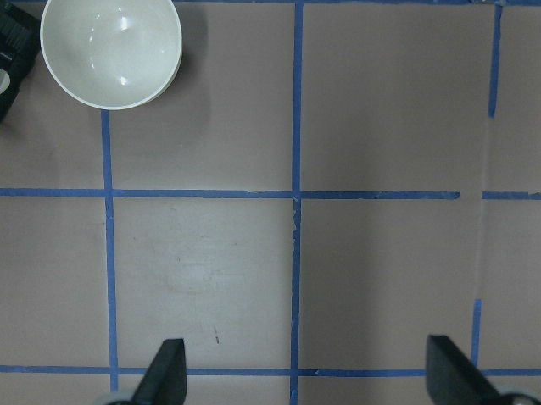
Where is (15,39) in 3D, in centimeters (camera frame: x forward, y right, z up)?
(46.6, -29.8, 19.1)

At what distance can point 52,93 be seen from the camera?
1.595 feet

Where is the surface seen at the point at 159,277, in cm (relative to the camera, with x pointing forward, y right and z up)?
(51.7, -14.3, -9.7)

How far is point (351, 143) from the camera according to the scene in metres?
0.49

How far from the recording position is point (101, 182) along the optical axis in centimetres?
50.1

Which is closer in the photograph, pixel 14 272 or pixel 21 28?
pixel 21 28

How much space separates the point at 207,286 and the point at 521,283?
41.3 centimetres

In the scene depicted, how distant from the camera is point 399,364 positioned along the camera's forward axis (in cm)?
53.2

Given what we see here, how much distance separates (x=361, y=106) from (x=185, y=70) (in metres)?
0.22

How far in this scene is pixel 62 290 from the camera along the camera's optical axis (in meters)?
0.52

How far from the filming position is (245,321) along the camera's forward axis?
525 millimetres

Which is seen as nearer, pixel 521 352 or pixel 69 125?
pixel 69 125

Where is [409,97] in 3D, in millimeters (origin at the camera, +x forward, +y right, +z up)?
(479, 168, 127)

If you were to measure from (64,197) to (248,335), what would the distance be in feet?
0.97

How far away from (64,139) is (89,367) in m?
0.30

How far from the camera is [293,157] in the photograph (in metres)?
0.49

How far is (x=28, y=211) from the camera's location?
19.96 inches

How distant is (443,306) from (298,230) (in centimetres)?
21.9

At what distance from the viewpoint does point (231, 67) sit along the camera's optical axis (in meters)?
0.48

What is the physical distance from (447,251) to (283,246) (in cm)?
21.2

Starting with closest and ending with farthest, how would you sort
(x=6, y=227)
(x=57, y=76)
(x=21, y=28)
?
(x=57, y=76)
(x=21, y=28)
(x=6, y=227)

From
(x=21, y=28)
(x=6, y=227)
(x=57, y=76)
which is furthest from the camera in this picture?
(x=6, y=227)
